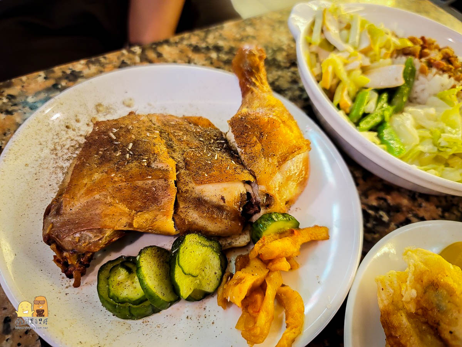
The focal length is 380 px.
Operator: What gripper opening do I need for the sliced cucumber at (196,266)? Round it. Say it as you would aloud.
Robot: Three centimetres
Operator: From this photo, how wide is the roast chicken leg at (268,136)? Round it. Say it as you would aloud.
Robot: Five centimetres
Operator: When you look at this picture and think about how far things are from the camera, which would you say is nearer, the roast chicken leg at (268,136) or the sliced cucumber at (196,266)?
Robot: The sliced cucumber
Operator: If you measured the roast chicken leg at (268,136) with a tape, what would you get along its longest side? Round it. Say it as you would aloud.
Robot: Twelve centimetres
